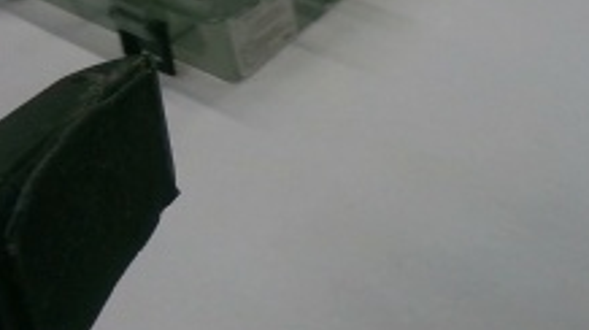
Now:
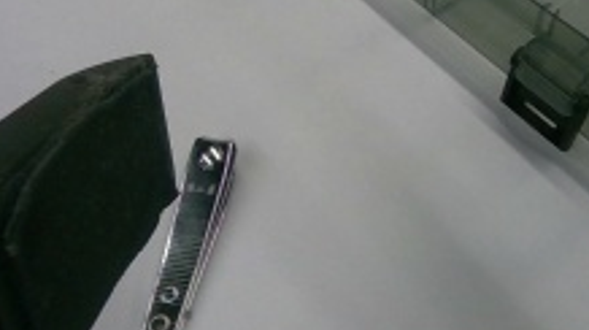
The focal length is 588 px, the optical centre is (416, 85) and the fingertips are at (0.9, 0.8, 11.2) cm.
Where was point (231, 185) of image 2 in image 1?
out of view
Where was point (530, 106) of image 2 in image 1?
[145, 52]
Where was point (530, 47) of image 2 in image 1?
out of view
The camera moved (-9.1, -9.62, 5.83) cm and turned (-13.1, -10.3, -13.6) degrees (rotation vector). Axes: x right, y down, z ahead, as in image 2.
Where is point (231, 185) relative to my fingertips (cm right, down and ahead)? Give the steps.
Same point in image 1: out of view, so can't triangulate
Depth by eye ≈ 17.7 cm
Right of the camera = (x − centre x) × depth ÷ focal length = (231 − 416) × 17.7 ÷ 588 = -5.6 cm
Down from the camera = (y − centre y) × depth ÷ focal length = (185 − 85) × 17.7 ÷ 588 = 3.0 cm
Offset = (right, down, depth) − fingertips = (-5.6, 3.0, 17.7) − (0.9, 0.8, 11.2) = (-6.5, 2.2, 6.5) cm
If I closed now, would that point be between the fingertips? no
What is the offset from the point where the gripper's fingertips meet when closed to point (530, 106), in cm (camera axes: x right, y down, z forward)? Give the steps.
Same point in image 1: (145, 52)
Lens distortion: small
Corrected for the turn = (145, 52) rotated by (13.1, 10.3, 13.6) degrees = (285, -131)
Shift in x = 285 − 530 = -245 px
Pixels from centre = 285 − 416 = -131 px
Depth = (focal length × move right − pixels from centre × move ahead) ÷ shift = (588 × (-9.1) − (-131) × 5.83) ÷ (-245) = (-5350.8 − (-763.73)) ÷ (-245) = -4587.07 ÷ (-245) = 18.7 cm
Right of the camera = (x − centre x) × depth ÷ focal length = (530 − 416) × 18.7 ÷ 588 = 3.6 cm
Down from the camera = (y − centre y) × depth ÷ focal length = (106 − 85) × 18.7 ÷ 588 = 0.7 cm
Offset = (right, down, depth) − fingertips = (3.6, 0.7, 18.7) − (0.9, 0.8, 11.2) = (2.7, -0.1, 7.5) cm
If I closed now, would that point be between the fingertips? no
